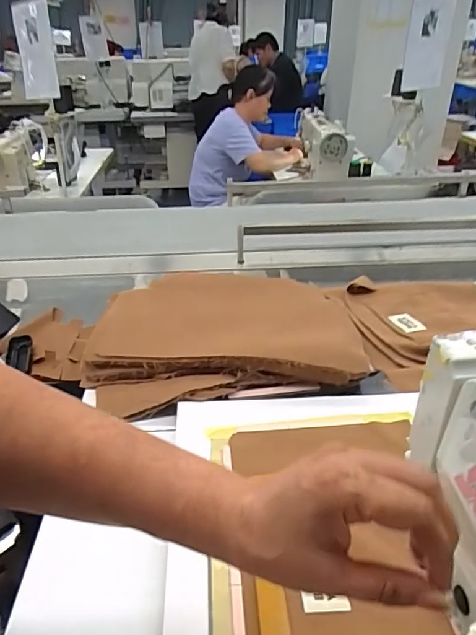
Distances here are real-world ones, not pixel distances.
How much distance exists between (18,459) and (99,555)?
219 millimetres

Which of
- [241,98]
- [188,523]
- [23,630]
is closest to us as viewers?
[188,523]

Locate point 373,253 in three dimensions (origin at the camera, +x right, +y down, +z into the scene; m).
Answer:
(0.339, -0.159, 1.241)

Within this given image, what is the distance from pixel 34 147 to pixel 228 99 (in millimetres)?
933

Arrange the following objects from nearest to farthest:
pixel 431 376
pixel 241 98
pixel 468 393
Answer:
1. pixel 468 393
2. pixel 431 376
3. pixel 241 98

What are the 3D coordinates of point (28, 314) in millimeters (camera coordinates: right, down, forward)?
(-492, -7, 1111)

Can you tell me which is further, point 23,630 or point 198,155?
point 198,155

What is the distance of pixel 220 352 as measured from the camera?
2.308 feet

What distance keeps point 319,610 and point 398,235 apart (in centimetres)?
100.3

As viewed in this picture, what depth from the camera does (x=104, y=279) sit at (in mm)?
1161

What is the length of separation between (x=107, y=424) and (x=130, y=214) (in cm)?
124.5

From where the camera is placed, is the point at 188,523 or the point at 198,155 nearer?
the point at 188,523

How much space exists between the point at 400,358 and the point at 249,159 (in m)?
1.722

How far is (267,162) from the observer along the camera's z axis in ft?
7.542

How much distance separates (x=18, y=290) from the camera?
1134 mm

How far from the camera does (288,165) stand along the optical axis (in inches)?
91.46

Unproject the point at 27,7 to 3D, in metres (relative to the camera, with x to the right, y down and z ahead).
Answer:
(-0.632, -0.925, 1.469)

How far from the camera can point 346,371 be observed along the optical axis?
67.7 centimetres

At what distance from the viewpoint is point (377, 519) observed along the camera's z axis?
239mm

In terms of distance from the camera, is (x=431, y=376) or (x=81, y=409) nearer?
(x=81, y=409)

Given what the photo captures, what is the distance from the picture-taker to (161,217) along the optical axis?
56.96 inches

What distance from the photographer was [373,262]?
124.4cm

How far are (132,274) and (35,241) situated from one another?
406 mm
